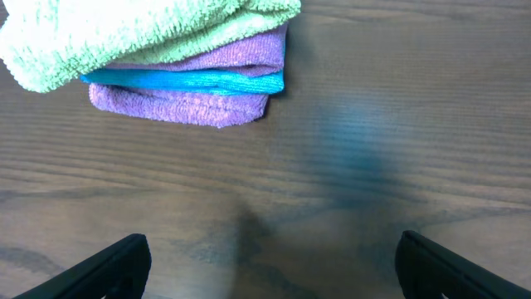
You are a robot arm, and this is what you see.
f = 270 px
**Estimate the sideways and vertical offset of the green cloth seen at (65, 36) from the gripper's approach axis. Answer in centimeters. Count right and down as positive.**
[-10.4, -6.4]

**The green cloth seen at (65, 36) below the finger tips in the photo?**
no

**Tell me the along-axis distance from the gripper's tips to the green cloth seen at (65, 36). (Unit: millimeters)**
78

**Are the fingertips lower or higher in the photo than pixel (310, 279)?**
higher

